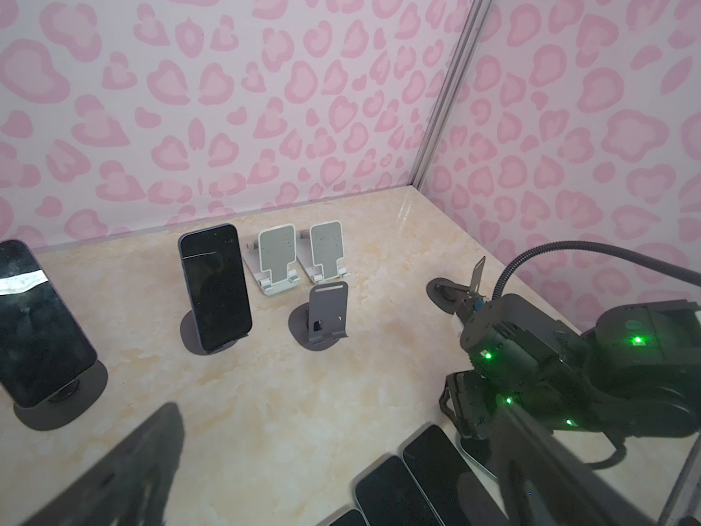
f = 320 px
Operator: Would the right arm have the shorter reach to the black phone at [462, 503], if arms stood at the photo's left and right edges?
Robot: yes
Operator: If you were aiming the camera, would you swing it left or right to put the black phone dead centre?
Robot: right
Operator: If this photo were printed and then turned round through a full circle, which side would the dark round-based phone stand at [65, 407] be on, left or right?
Robot: left
